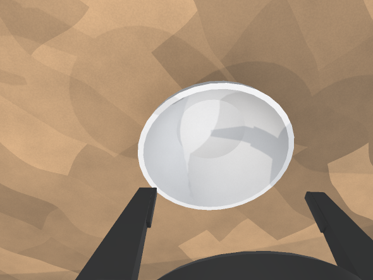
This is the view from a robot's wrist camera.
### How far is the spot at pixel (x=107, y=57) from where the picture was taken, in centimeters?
14.3 cm

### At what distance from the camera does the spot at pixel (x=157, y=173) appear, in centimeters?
15.8 cm

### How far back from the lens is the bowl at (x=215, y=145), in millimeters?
172 mm

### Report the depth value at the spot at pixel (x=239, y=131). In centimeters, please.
16.7 cm

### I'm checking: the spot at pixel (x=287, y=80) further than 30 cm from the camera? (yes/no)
no

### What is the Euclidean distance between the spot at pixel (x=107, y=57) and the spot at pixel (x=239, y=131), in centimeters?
9.2 cm

